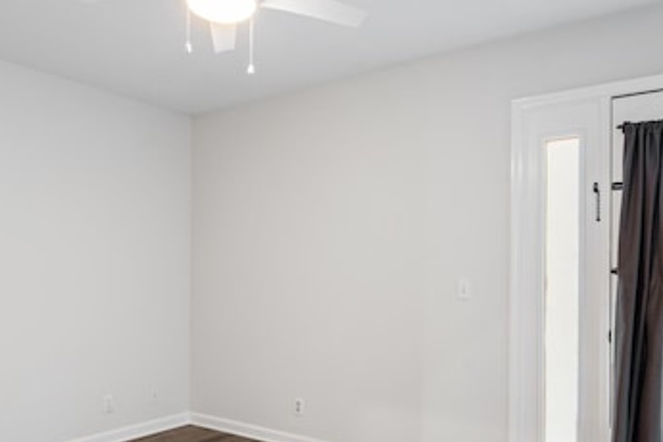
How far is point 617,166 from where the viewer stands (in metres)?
3.27

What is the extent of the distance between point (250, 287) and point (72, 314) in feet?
4.75

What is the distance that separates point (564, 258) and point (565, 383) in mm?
735

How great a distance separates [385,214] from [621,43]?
1.70 meters

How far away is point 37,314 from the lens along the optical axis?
13.0 ft

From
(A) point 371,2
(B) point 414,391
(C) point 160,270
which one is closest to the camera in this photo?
(A) point 371,2

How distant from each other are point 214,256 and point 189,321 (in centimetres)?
68

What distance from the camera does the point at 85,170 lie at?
4.39m

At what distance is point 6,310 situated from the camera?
149 inches

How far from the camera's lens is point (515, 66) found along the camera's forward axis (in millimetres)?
3679

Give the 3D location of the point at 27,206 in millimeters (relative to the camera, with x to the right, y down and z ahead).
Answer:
(-2196, -95, 3975)

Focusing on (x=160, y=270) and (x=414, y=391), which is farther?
(x=160, y=270)

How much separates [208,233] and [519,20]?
120 inches

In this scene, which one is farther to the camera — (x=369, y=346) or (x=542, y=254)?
(x=369, y=346)

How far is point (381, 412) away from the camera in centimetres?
394

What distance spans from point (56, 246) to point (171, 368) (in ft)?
5.00

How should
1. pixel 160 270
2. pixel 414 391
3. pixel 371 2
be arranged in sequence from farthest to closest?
pixel 160 270 > pixel 414 391 > pixel 371 2

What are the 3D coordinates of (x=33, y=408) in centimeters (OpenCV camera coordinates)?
(-217, 136, 385)

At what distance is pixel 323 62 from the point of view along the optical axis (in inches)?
159

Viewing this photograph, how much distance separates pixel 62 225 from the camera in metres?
4.18

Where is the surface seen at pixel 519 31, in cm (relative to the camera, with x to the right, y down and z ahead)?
(111, -111, 361)

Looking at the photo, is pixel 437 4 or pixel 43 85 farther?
pixel 43 85

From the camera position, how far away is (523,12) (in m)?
3.35
